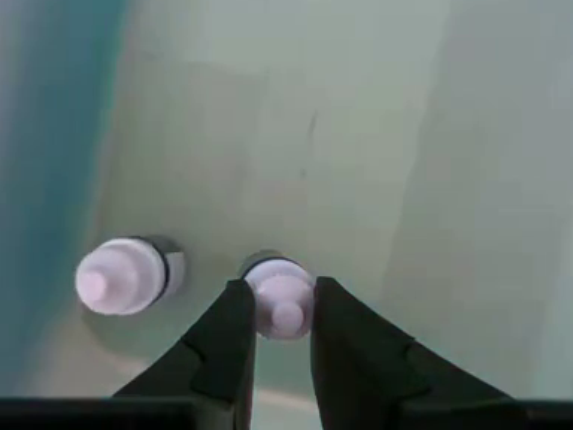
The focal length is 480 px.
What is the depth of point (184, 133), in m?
0.142
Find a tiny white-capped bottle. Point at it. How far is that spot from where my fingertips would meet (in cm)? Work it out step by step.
Where the fingertips would meet: pixel (284, 299), depth ≈ 11.0 cm
Tiny white-capped bottle: pixel (132, 272), depth ≈ 10.5 cm
Ahead = object depth − fingertip depth = 10.5 − 11.0 = -0.5 cm
Right of the fingertips ≈ -3.3 cm
Down from the fingertips ≈ -0.7 cm
Total distance = √(ahead² + right² + down²) = √((-0.5)² + (-3.3)² + (-0.7)²) = 3.4 cm
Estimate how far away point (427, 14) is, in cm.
13.9
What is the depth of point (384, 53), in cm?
14.0
